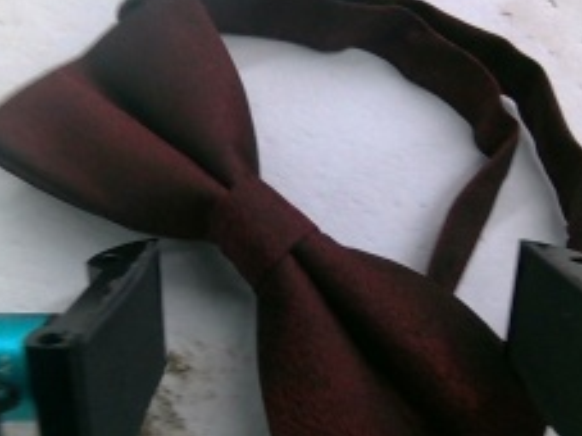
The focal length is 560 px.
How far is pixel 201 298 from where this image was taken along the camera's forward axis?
118mm

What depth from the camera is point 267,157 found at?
0.445ft

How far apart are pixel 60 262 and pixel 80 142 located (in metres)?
0.032

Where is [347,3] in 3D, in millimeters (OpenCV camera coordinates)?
(15, -56, 148)

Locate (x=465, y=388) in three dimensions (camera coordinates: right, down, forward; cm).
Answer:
(2.7, 2.7, 8.5)

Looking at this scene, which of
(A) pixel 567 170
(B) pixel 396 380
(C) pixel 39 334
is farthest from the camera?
(A) pixel 567 170

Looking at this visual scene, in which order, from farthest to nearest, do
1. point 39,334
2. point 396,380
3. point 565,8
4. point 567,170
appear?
point 565,8 → point 567,170 → point 396,380 → point 39,334

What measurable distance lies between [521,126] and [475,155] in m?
0.016

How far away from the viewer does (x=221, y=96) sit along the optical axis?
0.336 feet

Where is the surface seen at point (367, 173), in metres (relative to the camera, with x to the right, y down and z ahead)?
(0.019, -0.011, 0.137)

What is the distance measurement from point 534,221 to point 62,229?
0.362 feet

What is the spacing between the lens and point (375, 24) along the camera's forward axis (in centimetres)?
15.0

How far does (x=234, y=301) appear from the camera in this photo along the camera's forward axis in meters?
0.118

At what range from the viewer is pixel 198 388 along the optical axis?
0.358ft

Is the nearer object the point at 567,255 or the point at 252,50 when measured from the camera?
the point at 567,255

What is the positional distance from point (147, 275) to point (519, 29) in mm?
136

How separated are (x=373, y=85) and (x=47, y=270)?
0.304 ft

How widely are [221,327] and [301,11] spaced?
0.279 ft

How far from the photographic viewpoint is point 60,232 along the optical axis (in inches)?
4.74

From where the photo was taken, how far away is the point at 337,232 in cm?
12.9

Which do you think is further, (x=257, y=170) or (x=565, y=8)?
(x=565, y=8)

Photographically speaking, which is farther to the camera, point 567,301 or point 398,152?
point 398,152

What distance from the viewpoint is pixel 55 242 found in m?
0.119
